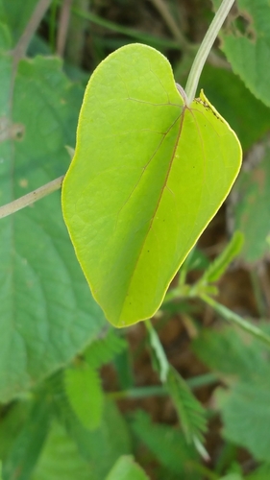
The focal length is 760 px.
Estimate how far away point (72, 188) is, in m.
0.157
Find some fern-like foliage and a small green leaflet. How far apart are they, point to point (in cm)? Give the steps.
Fern-like foliage: pixel (187, 410), depth ~ 23.2 cm
Small green leaflet: pixel (143, 180), depth ~ 16.5 cm
Offset across the image ~ 6.6 cm
Depth offset = 23.2 - 16.5 = 6.7 cm
Distance = sqrt(offset across the image**2 + depth offset**2) = sqrt(6.6**2 + 6.7**2) = 9.4 cm
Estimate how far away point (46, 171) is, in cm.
21.0
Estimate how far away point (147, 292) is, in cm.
17.1
